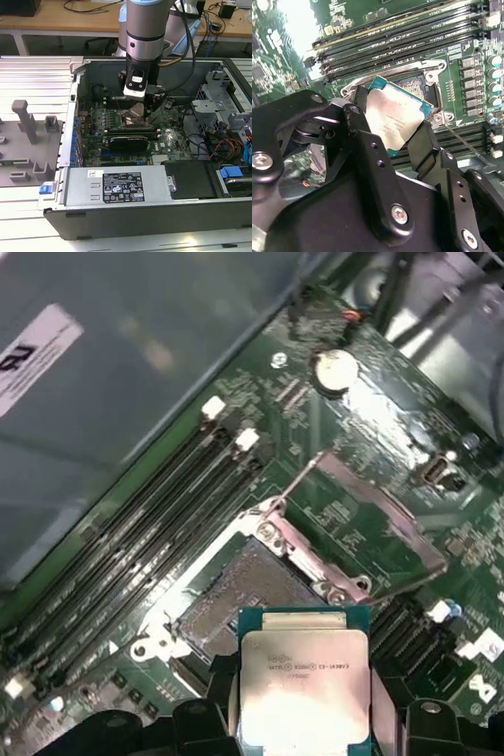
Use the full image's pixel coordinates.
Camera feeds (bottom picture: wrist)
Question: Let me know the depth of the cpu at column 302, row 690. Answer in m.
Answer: ~0.141 meters

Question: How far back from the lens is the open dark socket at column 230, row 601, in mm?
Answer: ~211 millimeters

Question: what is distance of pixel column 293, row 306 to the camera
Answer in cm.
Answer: ~21.6 centimeters

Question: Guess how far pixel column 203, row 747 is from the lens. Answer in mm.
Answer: ~90 millimeters

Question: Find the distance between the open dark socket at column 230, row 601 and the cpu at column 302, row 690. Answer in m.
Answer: ~0.076 meters

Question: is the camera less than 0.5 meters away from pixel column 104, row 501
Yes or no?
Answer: Yes

